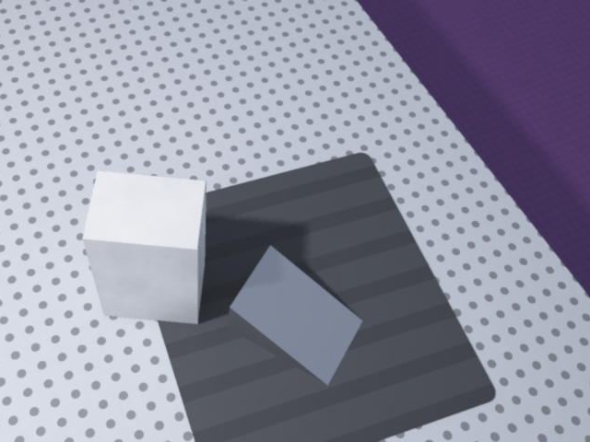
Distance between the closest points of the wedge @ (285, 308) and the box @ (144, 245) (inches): 1.3
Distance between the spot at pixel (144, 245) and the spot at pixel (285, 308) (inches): 7.5
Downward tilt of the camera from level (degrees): 58
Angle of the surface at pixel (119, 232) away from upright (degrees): 90
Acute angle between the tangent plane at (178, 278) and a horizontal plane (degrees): 90
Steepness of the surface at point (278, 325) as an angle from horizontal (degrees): 24
